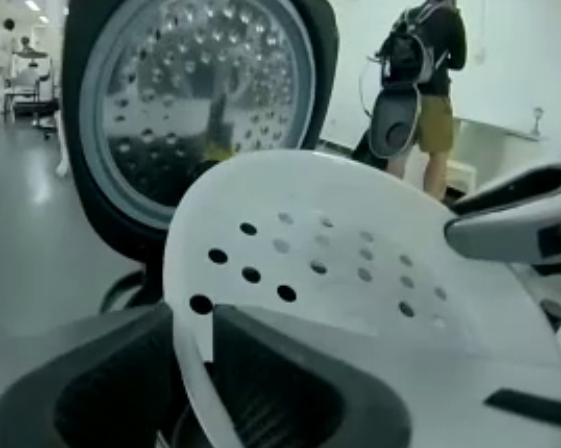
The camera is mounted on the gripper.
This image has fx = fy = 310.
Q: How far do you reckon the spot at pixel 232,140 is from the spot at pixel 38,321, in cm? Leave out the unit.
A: 129.3
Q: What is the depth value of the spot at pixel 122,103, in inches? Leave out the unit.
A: 7.5
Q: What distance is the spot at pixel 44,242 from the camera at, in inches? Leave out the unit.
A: 55.9
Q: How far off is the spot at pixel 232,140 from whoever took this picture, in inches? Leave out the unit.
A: 11.1
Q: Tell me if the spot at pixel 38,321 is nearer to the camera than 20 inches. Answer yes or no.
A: No
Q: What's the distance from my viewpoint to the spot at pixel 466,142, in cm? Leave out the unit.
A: 251.4
